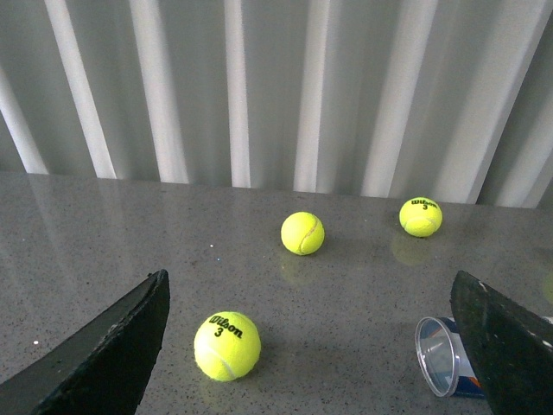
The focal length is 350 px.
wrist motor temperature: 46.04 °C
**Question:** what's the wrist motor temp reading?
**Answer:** 46.04 °C

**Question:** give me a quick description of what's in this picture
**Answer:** Yellow tennis balls and a clear container lying on its side sit on a dark speckled surface in front of a grey corrugated backdrop, with black gripper fingers at the lower corners.

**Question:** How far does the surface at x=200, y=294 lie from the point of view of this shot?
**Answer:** 18.2 in

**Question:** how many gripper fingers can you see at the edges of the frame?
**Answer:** Two gripper fingers are visible.

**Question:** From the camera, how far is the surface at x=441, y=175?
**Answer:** 27.9 in

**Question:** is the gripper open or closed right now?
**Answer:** The gripper is open.

